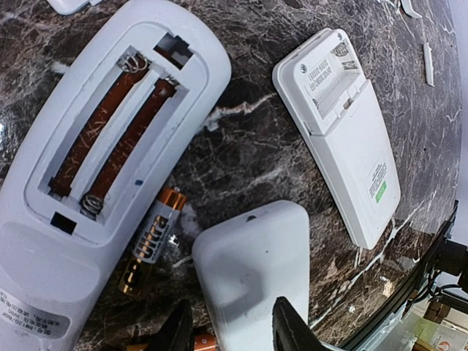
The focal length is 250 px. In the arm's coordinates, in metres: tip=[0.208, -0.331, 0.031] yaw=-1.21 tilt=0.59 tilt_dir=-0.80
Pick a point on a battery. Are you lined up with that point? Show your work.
Battery: pixel (159, 221)
Where the gripper would land: (233, 308)
Offset right in the picture: about -0.023 m
Offset up in the picture: about 0.041 m
Picture right, in the arm's axes = (cos(yaw), sin(yaw)) = (cos(-1.21), sin(-1.21)) = (0.353, -0.936)
Picture up, in the arm's axes = (-sin(yaw), cos(yaw)) = (0.936, 0.353)
Move = offset right * picture right + offset up * picture up = -0.023 * (0.353, -0.936) + 0.041 * (0.936, 0.353) = (0.030, 0.036) m
Target = tip + move = (0.208, -0.331) + (0.030, 0.036) = (0.238, -0.295) m
Distance to move = sqrt(0.030^2 + 0.036^2) = 0.047 m
Lined up (within 0.02 m)? 0.047 >= 0.02, so no
